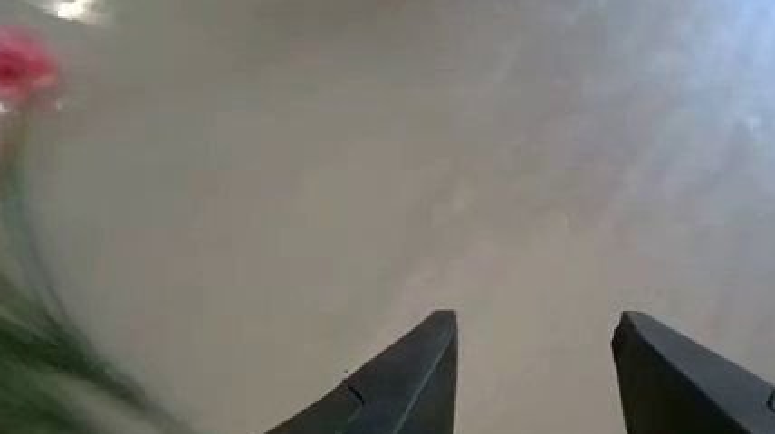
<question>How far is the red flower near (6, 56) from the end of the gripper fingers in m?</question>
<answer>Roughly 0.282 m.</answer>
